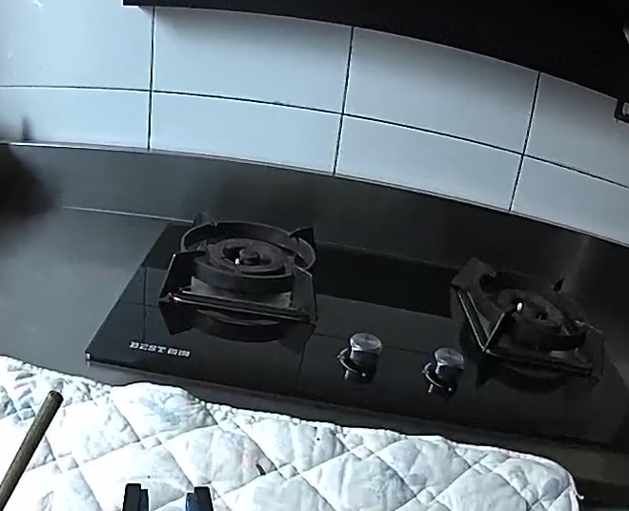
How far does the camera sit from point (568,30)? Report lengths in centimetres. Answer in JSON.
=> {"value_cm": 85.3}
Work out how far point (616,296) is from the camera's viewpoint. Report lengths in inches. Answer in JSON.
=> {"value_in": 42.0}
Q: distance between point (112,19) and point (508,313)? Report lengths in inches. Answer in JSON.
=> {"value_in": 30.9}
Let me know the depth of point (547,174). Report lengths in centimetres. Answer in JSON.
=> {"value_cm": 102.0}
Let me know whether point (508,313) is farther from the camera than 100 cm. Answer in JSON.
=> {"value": false}
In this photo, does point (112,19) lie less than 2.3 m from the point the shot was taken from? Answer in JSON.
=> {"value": true}
